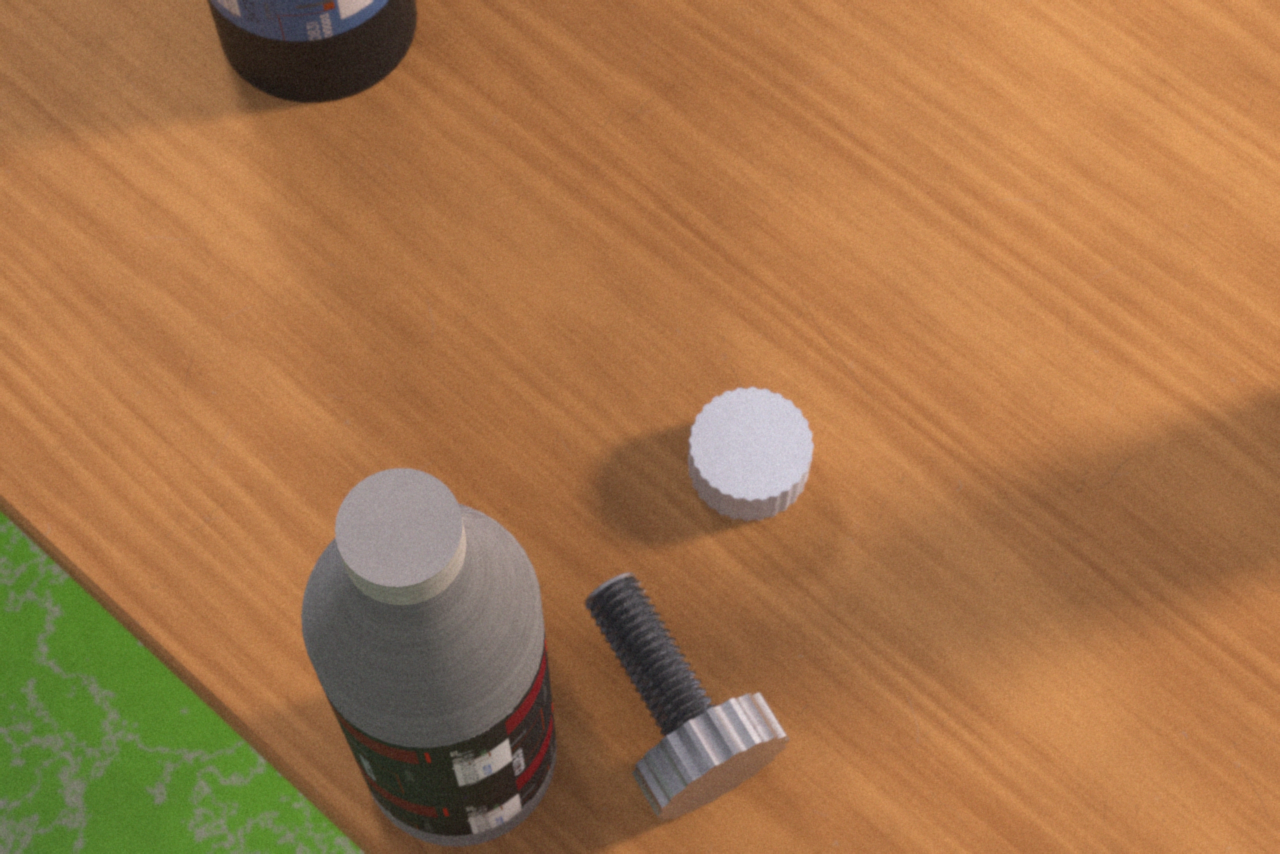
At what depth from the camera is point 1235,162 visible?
0.753 metres

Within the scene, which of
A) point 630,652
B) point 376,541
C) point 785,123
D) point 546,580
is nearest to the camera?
point 376,541

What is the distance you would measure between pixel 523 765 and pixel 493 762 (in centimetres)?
2.8

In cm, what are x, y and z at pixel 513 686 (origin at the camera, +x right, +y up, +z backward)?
(-3.3, -6.7, -52.7)

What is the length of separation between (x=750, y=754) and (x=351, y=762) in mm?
132

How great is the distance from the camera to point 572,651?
67.3 cm

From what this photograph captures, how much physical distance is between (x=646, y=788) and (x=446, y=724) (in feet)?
0.408

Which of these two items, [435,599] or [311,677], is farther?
[311,677]

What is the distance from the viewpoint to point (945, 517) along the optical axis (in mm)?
694

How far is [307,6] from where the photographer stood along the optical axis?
70.6 centimetres

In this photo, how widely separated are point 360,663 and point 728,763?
0.494 ft

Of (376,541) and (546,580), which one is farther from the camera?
(546,580)

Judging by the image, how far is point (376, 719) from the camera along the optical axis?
1.706ft

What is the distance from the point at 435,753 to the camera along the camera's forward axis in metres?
0.543

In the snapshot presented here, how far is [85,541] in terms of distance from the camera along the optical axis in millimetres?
687

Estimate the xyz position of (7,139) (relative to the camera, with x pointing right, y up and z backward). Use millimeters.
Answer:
(-235, 107, -752)

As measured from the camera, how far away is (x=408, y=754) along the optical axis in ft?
1.788
